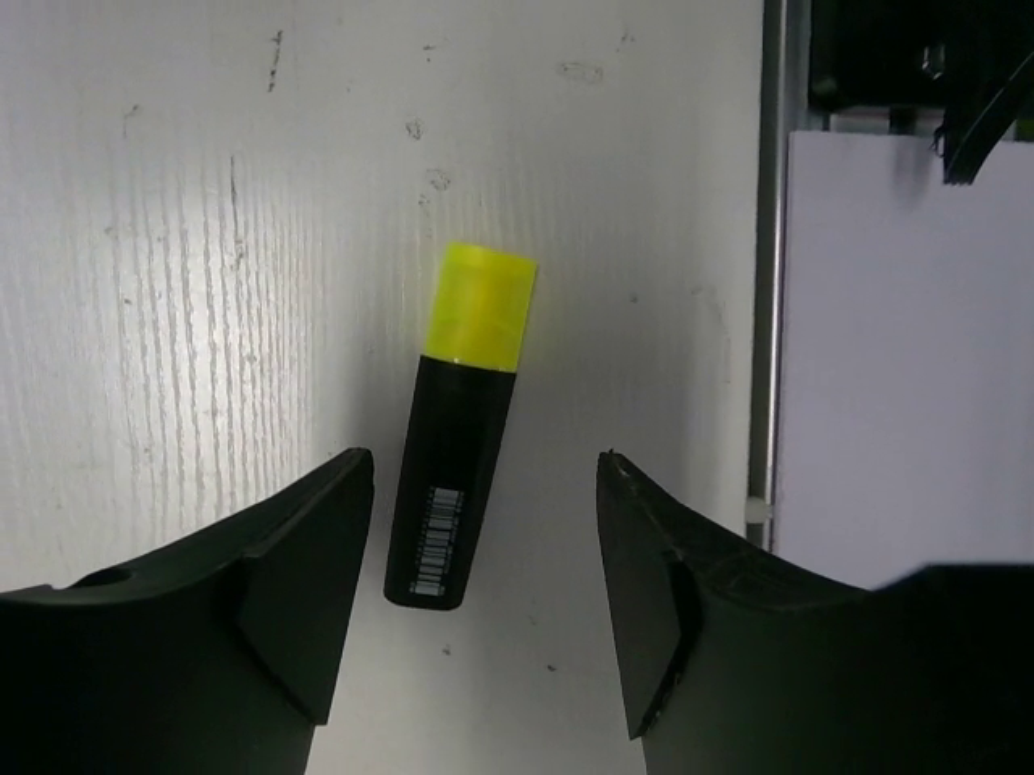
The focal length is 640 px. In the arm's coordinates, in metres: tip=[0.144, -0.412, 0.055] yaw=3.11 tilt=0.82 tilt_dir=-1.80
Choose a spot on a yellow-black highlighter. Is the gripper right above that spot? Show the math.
Yellow-black highlighter: pixel (482, 299)
Where the gripper would land: (465, 444)
Offset right in the picture ≈ 0.005 m
Offset up in the picture ≈ 0.040 m
Picture right, in the arm's axes = (cos(yaw), sin(yaw)) = (cos(3.11), sin(3.11)) = (-1.000, 0.032)
Picture up, in the arm's axes = (-sin(yaw), cos(yaw)) = (-0.032, -1.000)
Move = offset right × picture right + offset up × picture up = 0.005 × (-1.000, 0.032) + 0.040 × (-0.032, -1.000) = (-0.006, -0.040) m
Target = tip + move = (0.144, -0.412) + (-0.006, -0.040) = (0.138, -0.452) m
Length of the move = √((-0.006)² + (-0.040)²) = 0.040 m
Lined up (within 0.02 m)? 0.040 ≥ 0.02, so no
